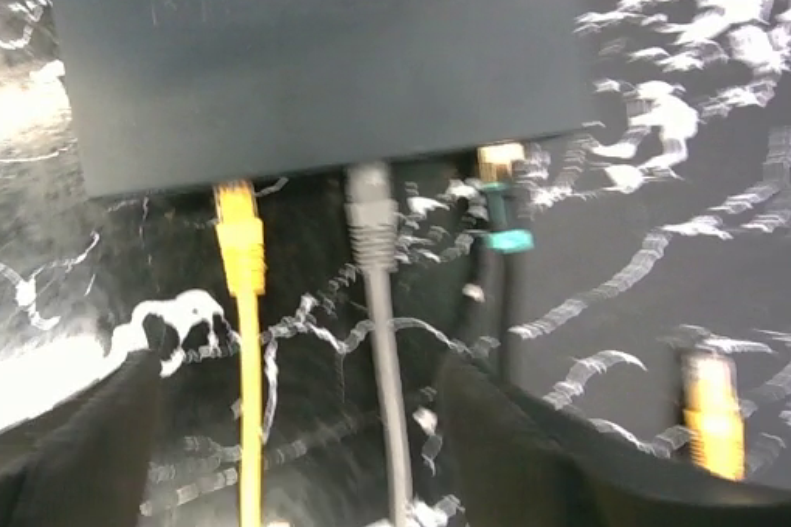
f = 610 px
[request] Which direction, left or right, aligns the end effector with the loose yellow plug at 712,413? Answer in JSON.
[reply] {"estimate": "right"}
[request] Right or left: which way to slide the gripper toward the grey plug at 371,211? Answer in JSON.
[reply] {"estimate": "right"}
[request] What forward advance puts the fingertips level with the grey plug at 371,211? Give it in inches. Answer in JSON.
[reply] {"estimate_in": 2.3}
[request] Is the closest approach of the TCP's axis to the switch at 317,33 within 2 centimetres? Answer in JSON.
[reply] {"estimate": false}
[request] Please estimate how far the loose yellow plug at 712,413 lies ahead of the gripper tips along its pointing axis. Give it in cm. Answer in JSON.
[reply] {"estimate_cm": 3.0}
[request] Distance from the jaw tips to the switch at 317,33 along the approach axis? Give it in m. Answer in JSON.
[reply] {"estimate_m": 0.086}
